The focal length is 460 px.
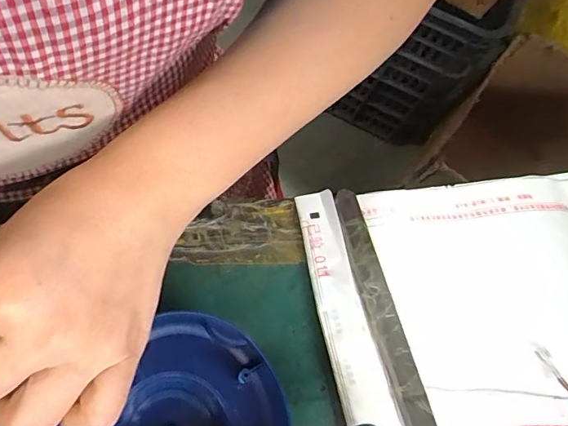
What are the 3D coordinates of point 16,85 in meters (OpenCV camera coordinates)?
(-0.094, -0.045, 0.145)

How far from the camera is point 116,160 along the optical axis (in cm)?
18.2

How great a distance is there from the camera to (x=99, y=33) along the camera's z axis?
0.143 metres

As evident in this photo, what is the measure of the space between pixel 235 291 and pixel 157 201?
0.112 m

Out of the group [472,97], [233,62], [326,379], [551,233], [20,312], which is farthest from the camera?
[472,97]

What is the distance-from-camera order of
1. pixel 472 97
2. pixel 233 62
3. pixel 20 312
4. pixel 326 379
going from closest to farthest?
pixel 20 312 < pixel 233 62 < pixel 326 379 < pixel 472 97

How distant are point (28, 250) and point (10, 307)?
20mm

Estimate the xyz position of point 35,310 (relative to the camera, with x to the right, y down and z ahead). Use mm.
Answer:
(-85, 34, 144)

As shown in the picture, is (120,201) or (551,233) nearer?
(120,201)

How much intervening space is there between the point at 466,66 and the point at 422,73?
0.305 feet

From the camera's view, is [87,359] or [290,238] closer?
[87,359]

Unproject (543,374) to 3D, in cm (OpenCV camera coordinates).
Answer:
(14.7, 9.4, 30.3)

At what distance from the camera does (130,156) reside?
0.604 feet

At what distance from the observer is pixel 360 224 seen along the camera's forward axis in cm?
31.0

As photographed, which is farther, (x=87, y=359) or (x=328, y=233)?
(x=328, y=233)

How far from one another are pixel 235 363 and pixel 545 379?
0.187 meters

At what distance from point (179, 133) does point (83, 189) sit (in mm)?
47

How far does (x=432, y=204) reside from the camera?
32.9cm

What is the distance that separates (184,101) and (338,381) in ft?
0.579

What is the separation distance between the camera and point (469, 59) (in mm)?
943

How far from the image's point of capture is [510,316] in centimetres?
31.6

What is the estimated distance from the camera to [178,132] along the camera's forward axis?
0.627ft

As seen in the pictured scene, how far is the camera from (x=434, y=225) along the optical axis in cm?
32.9
